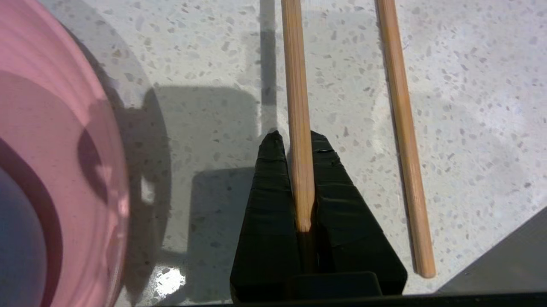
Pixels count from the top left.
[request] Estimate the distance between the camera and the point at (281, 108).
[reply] 13.2 cm
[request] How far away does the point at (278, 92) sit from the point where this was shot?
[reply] 13.2 cm
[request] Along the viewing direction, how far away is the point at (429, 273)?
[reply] 13.0 cm
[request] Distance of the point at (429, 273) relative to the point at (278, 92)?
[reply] 11.2 cm
